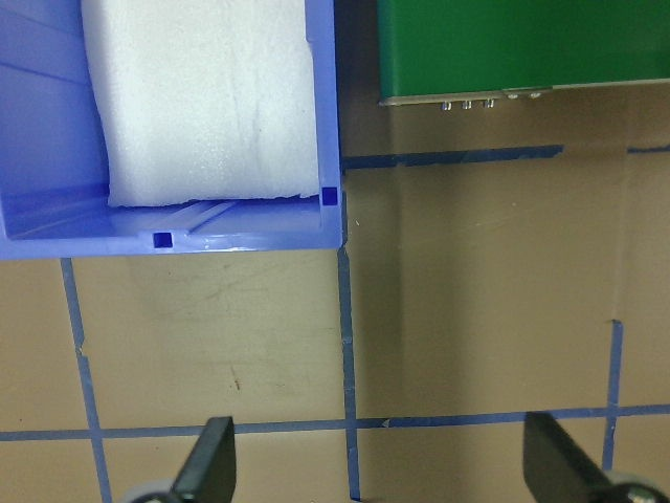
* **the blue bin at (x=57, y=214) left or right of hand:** left
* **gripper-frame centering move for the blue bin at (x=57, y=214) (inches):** left 7.8, up 2.5
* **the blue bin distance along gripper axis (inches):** 6.6
